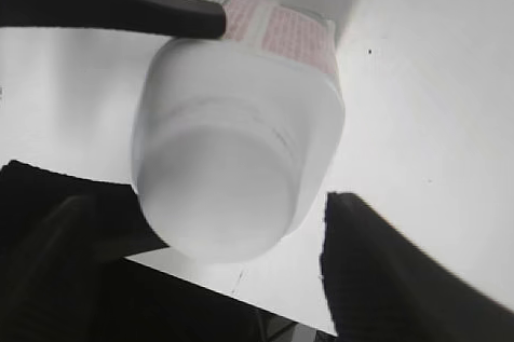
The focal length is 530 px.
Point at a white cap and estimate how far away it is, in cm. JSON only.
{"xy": [217, 190], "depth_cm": 12.1}
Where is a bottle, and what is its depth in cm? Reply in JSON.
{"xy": [239, 121], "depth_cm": 12.2}
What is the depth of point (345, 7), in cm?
22.1
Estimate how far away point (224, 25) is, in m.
0.142
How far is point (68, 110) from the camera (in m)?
0.267
